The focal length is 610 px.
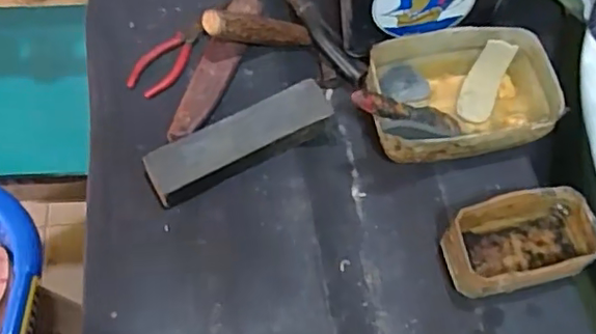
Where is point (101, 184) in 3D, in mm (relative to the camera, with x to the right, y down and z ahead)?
(-201, 17, 623)

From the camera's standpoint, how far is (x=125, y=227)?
601 mm

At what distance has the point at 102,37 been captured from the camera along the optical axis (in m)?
0.700

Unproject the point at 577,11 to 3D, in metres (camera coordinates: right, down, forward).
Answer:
(0.350, -0.194, 0.763)

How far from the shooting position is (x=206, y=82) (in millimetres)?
671

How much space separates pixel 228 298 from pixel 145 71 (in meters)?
0.275

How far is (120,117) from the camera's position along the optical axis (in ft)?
2.152

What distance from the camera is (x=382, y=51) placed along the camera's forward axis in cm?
62.0

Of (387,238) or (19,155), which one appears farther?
(19,155)

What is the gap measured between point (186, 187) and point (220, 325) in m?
0.135

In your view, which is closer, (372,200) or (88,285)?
(88,285)

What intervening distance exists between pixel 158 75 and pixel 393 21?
26.5cm

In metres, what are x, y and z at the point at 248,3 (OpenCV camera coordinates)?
(-0.056, -0.187, 0.699)

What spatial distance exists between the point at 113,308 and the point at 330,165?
0.268m

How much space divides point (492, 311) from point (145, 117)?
40.4 centimetres

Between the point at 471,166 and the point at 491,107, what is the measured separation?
7.3 centimetres

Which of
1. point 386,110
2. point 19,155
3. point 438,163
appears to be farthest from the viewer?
point 19,155

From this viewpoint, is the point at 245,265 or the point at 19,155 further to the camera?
the point at 19,155

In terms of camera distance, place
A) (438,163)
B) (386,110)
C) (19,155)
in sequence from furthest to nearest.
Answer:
1. (19,155)
2. (438,163)
3. (386,110)

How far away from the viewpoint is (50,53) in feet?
3.362

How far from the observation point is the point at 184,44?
0.695 metres

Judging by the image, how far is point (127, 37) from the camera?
2.313 feet

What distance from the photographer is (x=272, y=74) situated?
72.0cm
